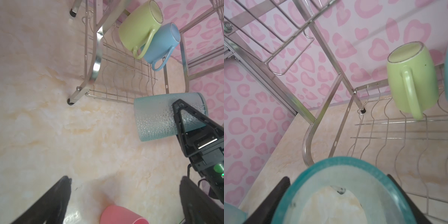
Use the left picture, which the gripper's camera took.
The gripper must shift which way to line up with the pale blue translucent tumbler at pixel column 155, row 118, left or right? right
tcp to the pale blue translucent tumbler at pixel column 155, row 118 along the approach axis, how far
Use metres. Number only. 0.118
